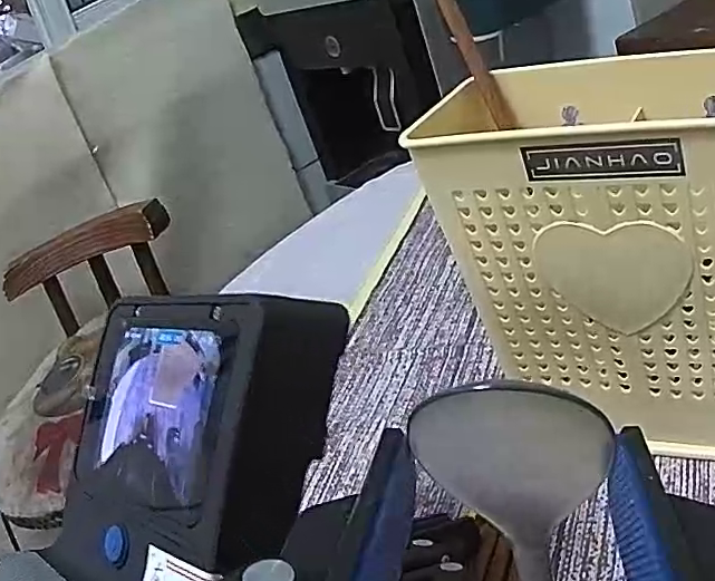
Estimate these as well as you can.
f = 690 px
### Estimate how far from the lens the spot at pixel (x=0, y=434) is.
29.8 in

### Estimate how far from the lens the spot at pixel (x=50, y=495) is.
24.6 in

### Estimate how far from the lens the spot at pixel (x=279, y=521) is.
5.9 in

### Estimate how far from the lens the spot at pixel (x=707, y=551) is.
3.1 in

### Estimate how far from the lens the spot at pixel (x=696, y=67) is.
8.8 in

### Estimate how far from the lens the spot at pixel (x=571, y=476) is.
4.8 in

